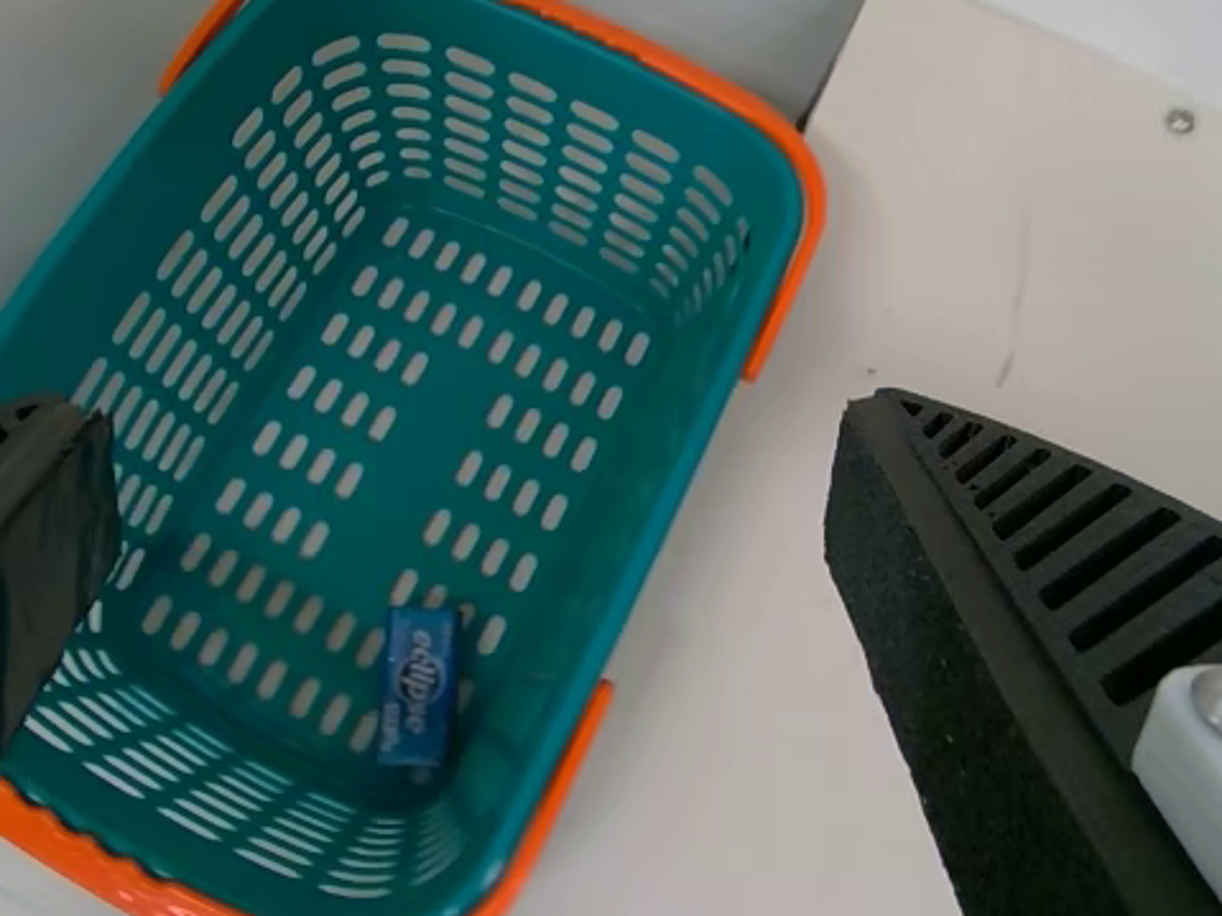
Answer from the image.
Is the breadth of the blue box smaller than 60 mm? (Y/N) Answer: Y
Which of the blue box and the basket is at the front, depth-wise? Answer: the basket
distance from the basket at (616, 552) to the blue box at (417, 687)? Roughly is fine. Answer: 178 mm
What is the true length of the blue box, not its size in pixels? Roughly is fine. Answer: 77 mm
